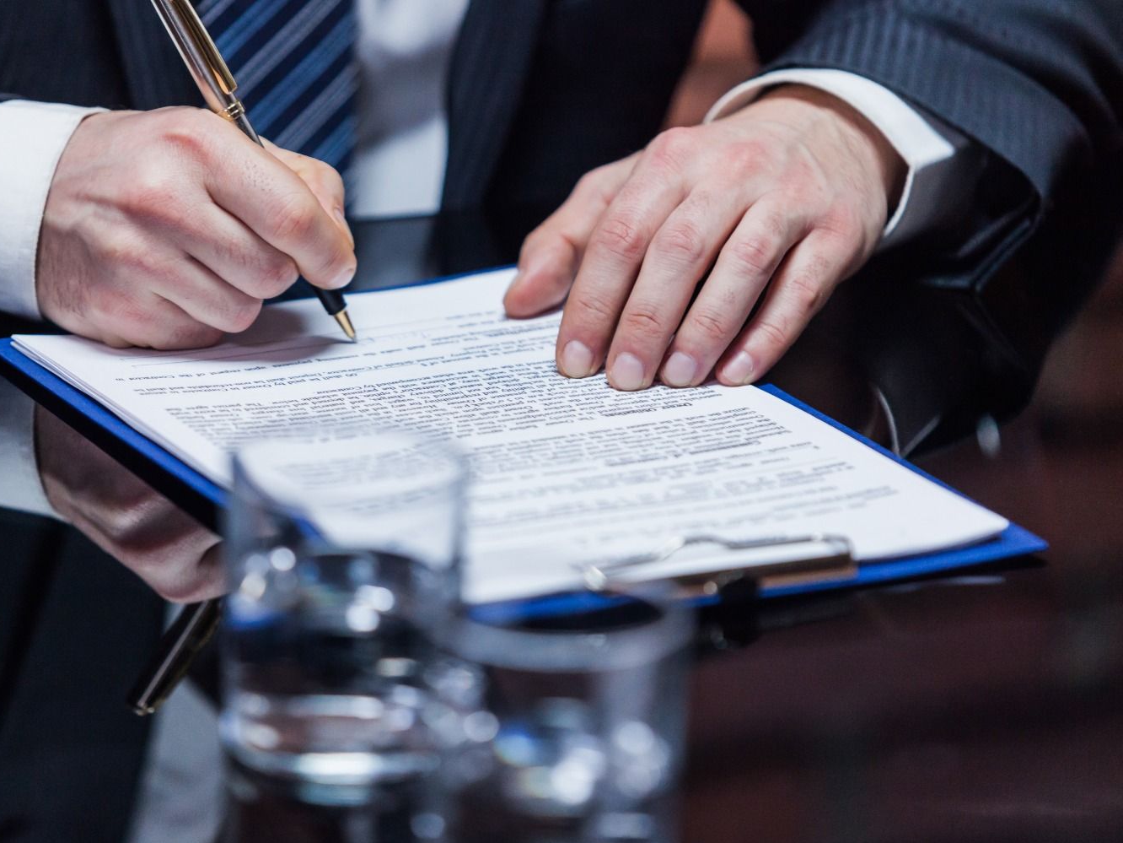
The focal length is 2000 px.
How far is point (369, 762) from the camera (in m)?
0.479
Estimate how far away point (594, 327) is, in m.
0.731
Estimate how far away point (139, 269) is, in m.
0.727
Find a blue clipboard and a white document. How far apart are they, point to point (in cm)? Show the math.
Blue clipboard: pixel (212, 492), depth ≈ 60.0 cm
White document: pixel (527, 432), depth ≈ 64.7 cm
Offset in the image plane ≈ 9.8 cm
Depth offset = 64.7 - 60.0 = 4.7 cm
Total distance = sqrt(offset in the image plane^2 + depth offset^2) = sqrt(9.8^2 + 4.7^2) = 10.9 cm
